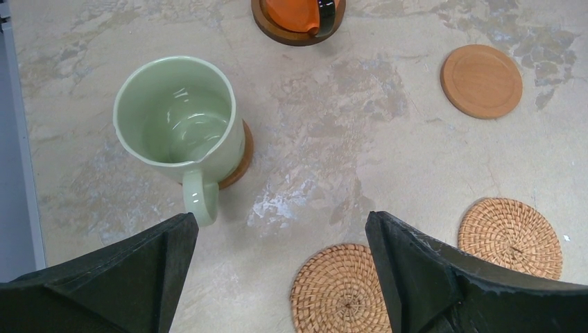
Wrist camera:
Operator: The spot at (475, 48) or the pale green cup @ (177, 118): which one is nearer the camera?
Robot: The pale green cup @ (177, 118).
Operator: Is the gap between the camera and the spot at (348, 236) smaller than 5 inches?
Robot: No.
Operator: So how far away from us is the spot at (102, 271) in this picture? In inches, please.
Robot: 3.1 inches.
